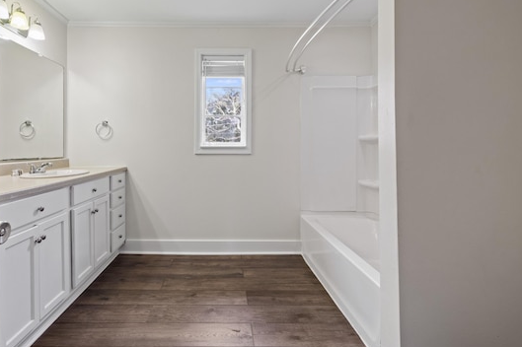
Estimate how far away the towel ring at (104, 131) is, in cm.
272.7
